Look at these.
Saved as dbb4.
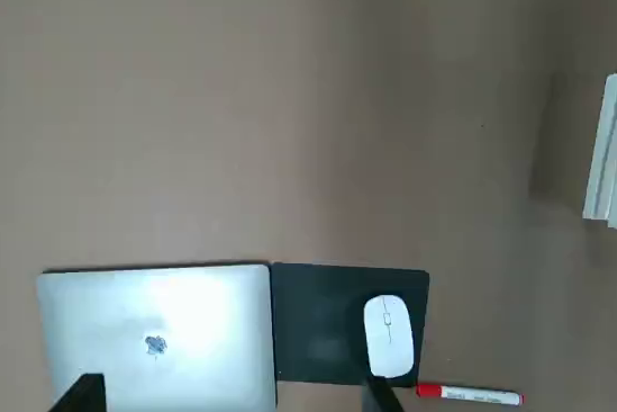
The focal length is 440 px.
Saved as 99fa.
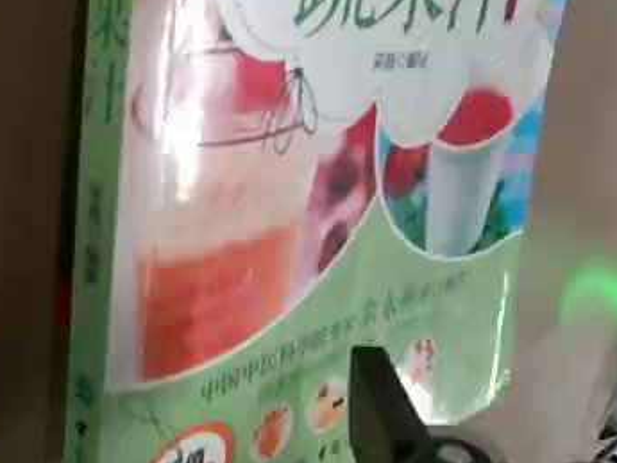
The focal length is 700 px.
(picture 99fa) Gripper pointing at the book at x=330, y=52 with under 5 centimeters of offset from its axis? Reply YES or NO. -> NO
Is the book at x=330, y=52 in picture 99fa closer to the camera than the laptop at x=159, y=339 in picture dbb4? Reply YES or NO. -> YES
